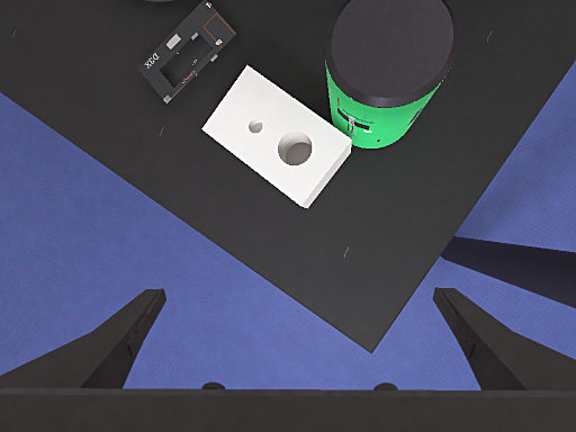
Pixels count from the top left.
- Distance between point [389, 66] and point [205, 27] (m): 0.21 m
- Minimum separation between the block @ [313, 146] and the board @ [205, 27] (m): 0.05 m
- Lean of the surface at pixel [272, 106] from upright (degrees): 90 degrees
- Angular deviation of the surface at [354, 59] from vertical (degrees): 90 degrees
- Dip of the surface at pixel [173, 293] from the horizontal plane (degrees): 0 degrees
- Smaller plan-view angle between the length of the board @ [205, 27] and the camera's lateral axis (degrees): 41 degrees
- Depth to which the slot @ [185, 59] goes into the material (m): 0.01 m
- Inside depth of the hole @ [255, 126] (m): 0.01 m
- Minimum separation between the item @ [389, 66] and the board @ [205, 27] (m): 0.11 m
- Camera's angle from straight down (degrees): 10 degrees
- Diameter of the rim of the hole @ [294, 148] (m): 0.03 m
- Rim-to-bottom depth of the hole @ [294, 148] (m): 0.04 m
